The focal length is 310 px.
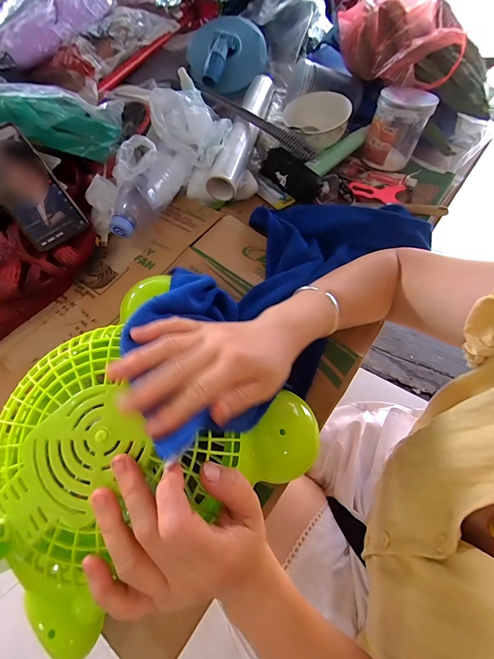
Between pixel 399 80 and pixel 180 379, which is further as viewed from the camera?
pixel 399 80

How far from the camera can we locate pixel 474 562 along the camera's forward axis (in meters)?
0.24

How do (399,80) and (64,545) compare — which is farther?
(399,80)

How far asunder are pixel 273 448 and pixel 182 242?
1.005ft

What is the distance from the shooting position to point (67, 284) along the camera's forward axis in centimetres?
41.8

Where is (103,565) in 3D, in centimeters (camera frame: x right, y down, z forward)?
(-9.0, 14.7, 19.7)

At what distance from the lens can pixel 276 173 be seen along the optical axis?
498 millimetres

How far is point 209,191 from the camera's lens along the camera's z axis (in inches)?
18.70

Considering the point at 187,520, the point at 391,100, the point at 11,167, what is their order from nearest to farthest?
the point at 187,520 → the point at 11,167 → the point at 391,100

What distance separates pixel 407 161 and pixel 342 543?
0.61m

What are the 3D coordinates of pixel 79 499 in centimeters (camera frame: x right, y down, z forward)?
(-11.2, 11.3, 20.7)

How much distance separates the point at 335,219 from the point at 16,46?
21.23 inches

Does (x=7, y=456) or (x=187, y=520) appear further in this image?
(x=7, y=456)

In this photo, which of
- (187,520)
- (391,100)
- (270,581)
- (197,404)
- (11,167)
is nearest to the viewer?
(187,520)

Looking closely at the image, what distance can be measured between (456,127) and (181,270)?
50.2 centimetres

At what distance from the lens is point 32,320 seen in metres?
0.41

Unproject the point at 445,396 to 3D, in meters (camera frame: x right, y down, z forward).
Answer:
(0.213, 0.071, 0.348)

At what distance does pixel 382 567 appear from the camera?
0.31 m

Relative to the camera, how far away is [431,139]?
1.657 ft

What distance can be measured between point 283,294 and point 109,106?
0.35m

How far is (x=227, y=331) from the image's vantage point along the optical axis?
258 mm

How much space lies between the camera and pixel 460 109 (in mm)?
490

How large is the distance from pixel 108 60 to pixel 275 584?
75.6 centimetres
